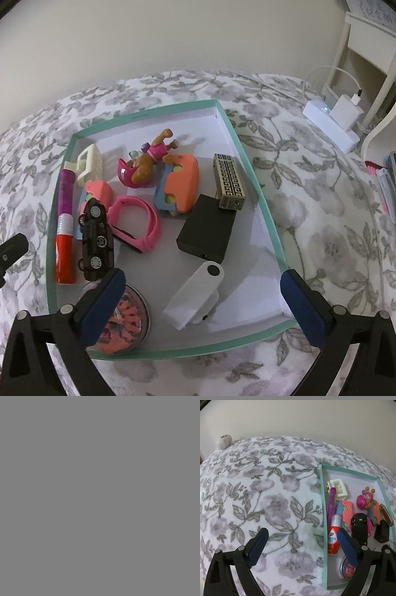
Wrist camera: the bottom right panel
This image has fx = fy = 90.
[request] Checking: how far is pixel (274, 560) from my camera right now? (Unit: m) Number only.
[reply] 0.144
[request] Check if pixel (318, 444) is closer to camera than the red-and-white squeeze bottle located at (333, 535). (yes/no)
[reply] No
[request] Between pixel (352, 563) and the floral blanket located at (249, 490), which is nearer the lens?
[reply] pixel (352, 563)
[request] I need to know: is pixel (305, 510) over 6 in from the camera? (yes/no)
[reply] Yes
